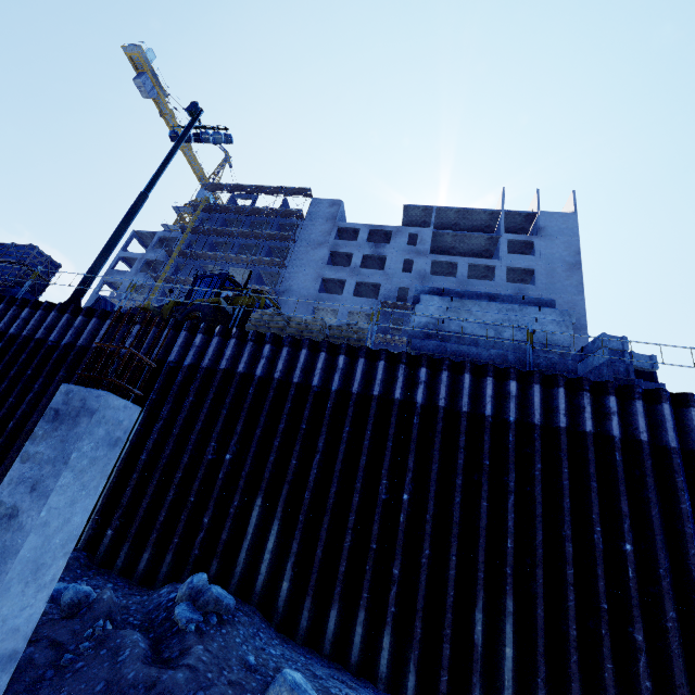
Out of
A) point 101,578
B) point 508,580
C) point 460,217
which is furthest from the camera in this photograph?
point 460,217

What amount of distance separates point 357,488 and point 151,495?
15.0ft

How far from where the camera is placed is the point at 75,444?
3.61 meters

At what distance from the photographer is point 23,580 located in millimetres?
3256

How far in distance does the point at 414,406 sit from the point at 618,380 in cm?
486

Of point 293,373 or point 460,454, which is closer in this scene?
point 460,454

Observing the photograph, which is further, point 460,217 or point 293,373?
point 460,217

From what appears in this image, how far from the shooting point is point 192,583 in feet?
18.9

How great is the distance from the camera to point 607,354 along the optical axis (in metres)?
8.43

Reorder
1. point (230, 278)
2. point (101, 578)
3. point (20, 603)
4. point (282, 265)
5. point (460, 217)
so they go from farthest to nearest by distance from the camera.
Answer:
point (460, 217) → point (282, 265) → point (230, 278) → point (101, 578) → point (20, 603)

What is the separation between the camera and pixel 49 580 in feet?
11.5

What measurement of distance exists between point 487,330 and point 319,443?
5.04m

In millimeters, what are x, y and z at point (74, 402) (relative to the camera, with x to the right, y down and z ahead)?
(-3016, 606, 3838)

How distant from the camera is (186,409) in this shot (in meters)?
8.50

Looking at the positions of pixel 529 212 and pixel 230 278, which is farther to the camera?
pixel 529 212

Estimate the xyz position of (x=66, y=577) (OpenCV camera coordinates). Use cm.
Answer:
(-523, 428, 647)

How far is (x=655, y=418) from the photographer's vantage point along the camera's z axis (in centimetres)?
727

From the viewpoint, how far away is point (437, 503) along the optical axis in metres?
7.00

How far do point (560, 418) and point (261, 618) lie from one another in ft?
23.0

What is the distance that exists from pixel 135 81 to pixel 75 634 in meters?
68.2

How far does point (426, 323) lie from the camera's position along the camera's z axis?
9609mm

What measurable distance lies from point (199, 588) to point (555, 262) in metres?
42.3

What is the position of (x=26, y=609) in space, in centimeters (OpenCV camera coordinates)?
(-307, 251, 332)
